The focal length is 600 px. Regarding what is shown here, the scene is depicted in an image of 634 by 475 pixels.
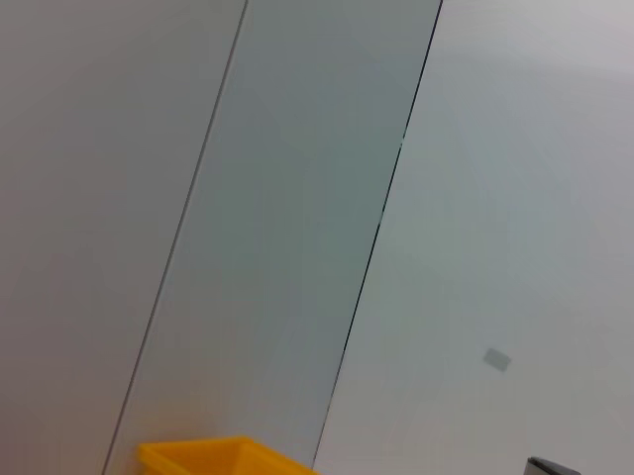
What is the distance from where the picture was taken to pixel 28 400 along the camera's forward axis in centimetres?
39.9

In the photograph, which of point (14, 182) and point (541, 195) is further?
point (541, 195)

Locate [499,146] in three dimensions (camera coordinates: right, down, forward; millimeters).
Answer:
(247, -122, 792)

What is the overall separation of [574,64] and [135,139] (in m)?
0.590

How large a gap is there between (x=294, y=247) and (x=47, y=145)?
32.2 centimetres

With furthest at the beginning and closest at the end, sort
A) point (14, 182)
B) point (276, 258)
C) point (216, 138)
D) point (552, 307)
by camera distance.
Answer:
point (552, 307), point (276, 258), point (216, 138), point (14, 182)

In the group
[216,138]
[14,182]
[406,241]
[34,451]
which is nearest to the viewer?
[14,182]

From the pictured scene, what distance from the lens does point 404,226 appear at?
2.713ft

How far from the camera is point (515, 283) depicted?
2.458ft

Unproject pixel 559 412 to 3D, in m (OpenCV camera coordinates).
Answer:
(0.286, 0.198, 0.700)

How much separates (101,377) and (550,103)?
2.059 ft

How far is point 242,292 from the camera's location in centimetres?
58.5

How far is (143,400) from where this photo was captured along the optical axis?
494 millimetres

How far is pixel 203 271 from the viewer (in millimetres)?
528

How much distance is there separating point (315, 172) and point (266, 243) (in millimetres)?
108

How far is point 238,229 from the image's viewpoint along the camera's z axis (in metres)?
0.559

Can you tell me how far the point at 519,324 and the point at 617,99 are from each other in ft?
0.981

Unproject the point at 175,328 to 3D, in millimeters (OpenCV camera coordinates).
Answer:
(-114, 74, 511)

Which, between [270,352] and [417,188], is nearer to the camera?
[270,352]

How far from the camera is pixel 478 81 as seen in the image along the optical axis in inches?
32.39

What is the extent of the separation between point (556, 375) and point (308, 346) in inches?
11.43

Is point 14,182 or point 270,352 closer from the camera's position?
point 14,182

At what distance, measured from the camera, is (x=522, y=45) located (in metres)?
0.807
